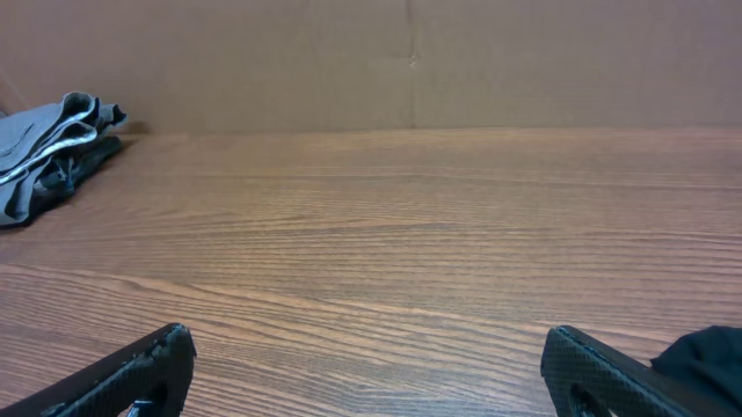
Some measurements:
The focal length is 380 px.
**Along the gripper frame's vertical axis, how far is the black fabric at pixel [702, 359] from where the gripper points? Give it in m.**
0.114 m down

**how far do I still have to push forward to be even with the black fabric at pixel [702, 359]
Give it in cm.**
around 10.3 cm

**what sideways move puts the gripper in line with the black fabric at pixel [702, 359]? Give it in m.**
0.210 m right

